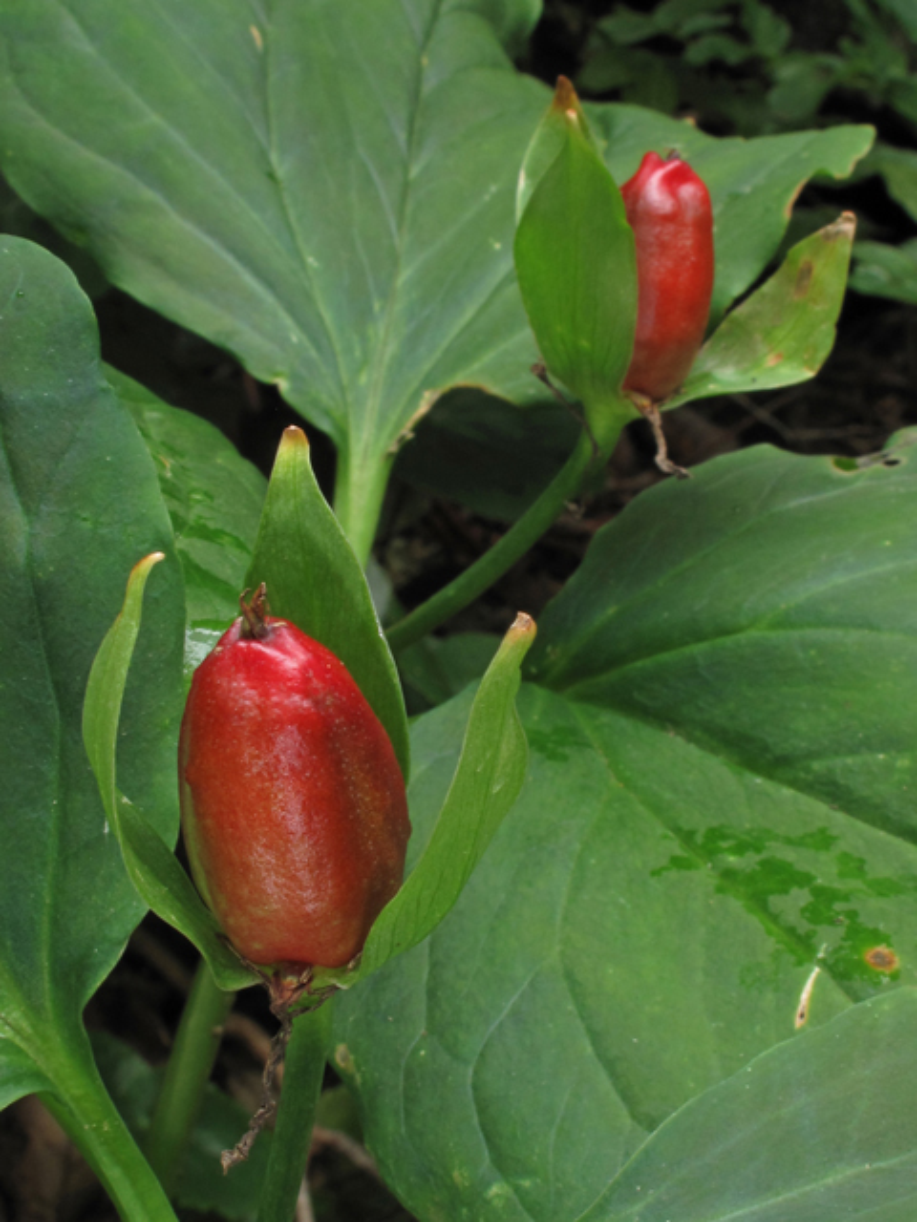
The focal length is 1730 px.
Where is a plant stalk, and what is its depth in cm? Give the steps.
Position in the image: (507, 543)
Edges: (394, 652), (625, 419)
Apparent size = √((625 - 394)² + (652 - 419)²) = 328 px
Actual size ≈ 3.4 cm
Distance from the camera = focal length × actual size / apparent size = 1730 × 3.4 / 328 = 17.9 cm
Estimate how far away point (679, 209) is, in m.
0.153
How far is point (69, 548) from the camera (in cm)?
12.6
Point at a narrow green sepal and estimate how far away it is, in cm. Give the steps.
Position in the image: (579, 272)
Edges: (564, 111), (595, 432)
Apparent size = √((595 - 564)² + (432 - 111)²) = 322 px
Actual size ≈ 2.7 cm
Distance from the camera = focal length × actual size / apparent size = 1730 × 2.7 / 322 = 14.5 cm
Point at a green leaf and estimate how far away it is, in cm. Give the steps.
Position in the image: (128, 820)
Edges: (132, 571), (224, 988)
Apparent size = √((224 - 132)² + (988 - 571)²) = 427 px
Actual size ≈ 2.7 cm
Distance from the camera = focal length × actual size / apparent size = 1730 × 2.7 / 427 = 10.9 cm
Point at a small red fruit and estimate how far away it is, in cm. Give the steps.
Position in the image: (287, 797)
Edges: (256, 594), (318, 965)
Apparent size = √((318 - 256)² + (965 - 594)²) = 376 px
Actual size ≈ 2.4 cm
Distance from the camera = focal length × actual size / apparent size = 1730 × 2.4 / 376 = 11.0 cm
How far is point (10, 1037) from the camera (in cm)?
12.8
